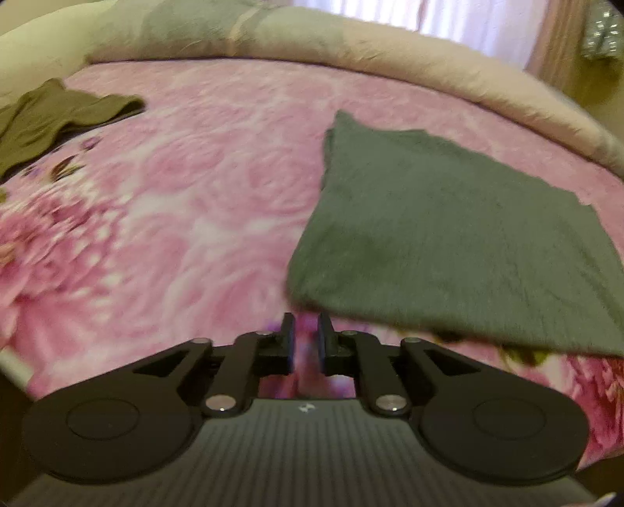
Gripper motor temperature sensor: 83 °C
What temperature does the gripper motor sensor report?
The gripper motor sensor reports 83 °C.
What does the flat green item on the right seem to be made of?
Soft fabric
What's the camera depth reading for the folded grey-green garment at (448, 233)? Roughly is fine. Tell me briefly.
The z-distance from the camera to the folded grey-green garment at (448, 233) is 0.23 m.
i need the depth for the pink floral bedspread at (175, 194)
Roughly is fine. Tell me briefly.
The pink floral bedspread at (175, 194) sits 0.24 m from the camera.
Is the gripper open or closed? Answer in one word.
Open
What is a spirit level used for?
A spirit level is used to check whether a surface is perfectly horizontal or vertical.
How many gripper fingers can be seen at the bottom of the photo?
Two fingers
